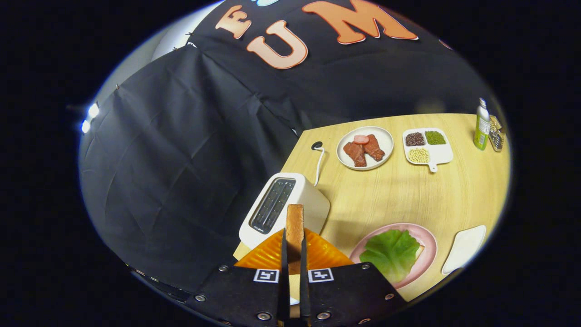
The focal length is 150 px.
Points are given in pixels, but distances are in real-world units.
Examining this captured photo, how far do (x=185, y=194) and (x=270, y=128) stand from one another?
75.0 cm

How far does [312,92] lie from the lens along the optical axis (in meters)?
0.728

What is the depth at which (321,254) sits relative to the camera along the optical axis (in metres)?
0.092

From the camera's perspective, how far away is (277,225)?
26.6 centimetres

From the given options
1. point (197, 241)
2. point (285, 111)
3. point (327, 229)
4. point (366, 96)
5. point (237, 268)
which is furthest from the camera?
point (285, 111)

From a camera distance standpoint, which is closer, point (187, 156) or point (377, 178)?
point (377, 178)

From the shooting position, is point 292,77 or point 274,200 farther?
point 292,77

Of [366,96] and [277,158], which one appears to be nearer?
[366,96]

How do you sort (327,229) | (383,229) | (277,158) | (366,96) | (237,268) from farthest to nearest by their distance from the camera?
(277,158)
(366,96)
(327,229)
(383,229)
(237,268)

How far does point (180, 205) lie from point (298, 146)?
77.5 centimetres

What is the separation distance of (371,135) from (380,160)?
0.134 metres

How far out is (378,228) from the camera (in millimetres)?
293

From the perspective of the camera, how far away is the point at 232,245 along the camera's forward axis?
0.838m

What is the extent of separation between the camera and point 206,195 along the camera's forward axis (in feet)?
2.497

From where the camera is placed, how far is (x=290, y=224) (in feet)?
0.434

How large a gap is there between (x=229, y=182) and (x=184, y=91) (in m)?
0.766

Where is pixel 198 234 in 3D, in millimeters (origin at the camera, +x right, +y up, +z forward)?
(-596, -456, 690)

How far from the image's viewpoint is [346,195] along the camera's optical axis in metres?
0.417

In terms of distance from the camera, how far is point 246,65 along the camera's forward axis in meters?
0.676

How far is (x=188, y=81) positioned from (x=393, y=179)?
4.073 ft

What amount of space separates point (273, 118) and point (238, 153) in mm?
373

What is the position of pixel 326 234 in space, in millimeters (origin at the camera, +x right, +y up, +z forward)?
(84, -202, 366)

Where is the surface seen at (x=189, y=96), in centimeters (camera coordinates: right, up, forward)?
(-66.2, 52.6, 64.0)
